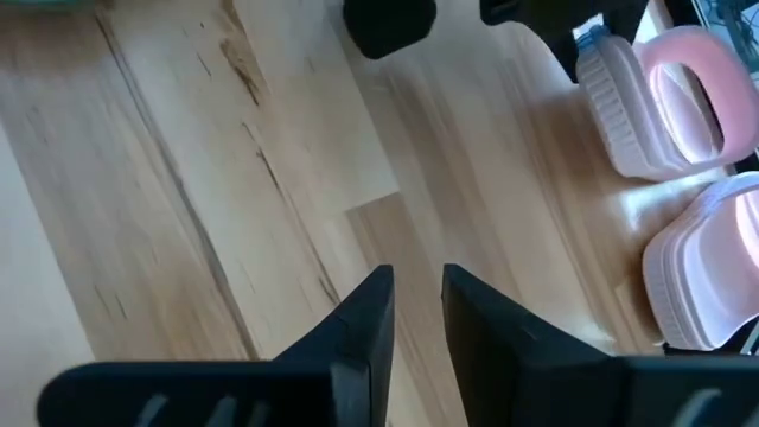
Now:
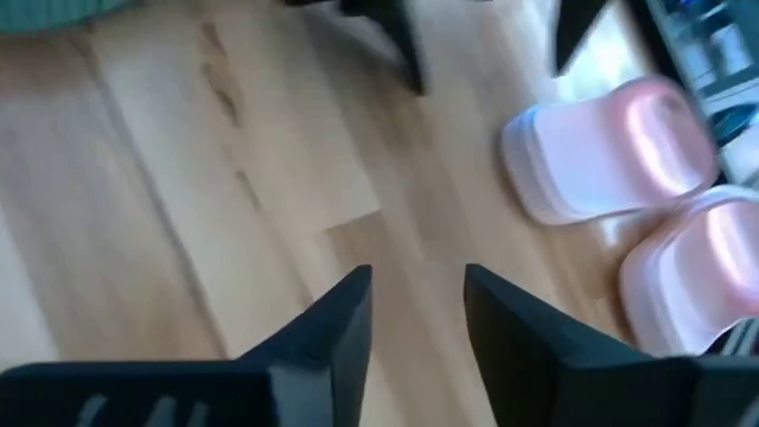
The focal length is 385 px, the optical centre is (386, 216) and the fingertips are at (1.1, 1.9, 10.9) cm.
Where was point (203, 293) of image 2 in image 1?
[223, 276]
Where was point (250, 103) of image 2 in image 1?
[269, 82]
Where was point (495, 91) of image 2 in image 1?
[517, 71]
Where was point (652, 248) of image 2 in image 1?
[676, 235]
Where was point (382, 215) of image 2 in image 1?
[401, 196]
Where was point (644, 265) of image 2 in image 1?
[667, 252]
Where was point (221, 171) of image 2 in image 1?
[241, 151]
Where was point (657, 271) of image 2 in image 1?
[680, 259]
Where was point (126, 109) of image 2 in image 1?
[145, 86]
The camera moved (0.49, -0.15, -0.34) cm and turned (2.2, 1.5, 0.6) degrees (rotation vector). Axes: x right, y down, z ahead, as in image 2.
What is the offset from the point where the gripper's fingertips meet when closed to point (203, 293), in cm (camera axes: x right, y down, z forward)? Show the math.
In image 1: (223, 276)
Lens distortion: small
With the camera's turn undone = (223, 276) rotated by (-2.2, -1.5, -0.6) degrees = (211, 294)
Parallax in x = 211 - 203 = 8 px, too small to triangulate
Estimated depth: about 14.4 cm
Right of the camera = (x - centre x) * depth / focal length = (203 - 386) * 14.4 / 385 = -6.8 cm
Down from the camera = (y - centre y) * depth / focal length = (293 - 216) * 14.4 / 385 = 2.9 cm
Offset = (right, down, depth) - fingertips = (-6.8, 2.9, 14.4) - (1.1, 1.9, 10.9) = (-7.9, 1.0, 3.5) cm
Would closing now pinch that exact spot? no
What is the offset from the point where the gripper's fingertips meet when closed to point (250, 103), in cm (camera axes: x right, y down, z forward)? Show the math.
In image 1: (269, 82)
Lens distortion: small
With the camera's turn undone = (269, 82) rotated by (-2.2, -1.5, -0.6) degrees = (258, 99)
Parallax in x = 258 - 250 = 8 px, too small to triangulate
Estimated depth: about 17.2 cm
Right of the camera = (x - centre x) * depth / focal length = (250 - 386) * 17.2 / 385 = -6.1 cm
Down from the camera = (y - centre y) * depth / focal length = (103 - 216) * 17.2 / 385 = -5.0 cm
Offset = (right, down, depth) - fingertips = (-6.1, -5.0, 17.2) - (1.1, 1.9, 10.9) = (-7.2, -6.9, 6.3) cm
Would closing now pinch that exact spot? no
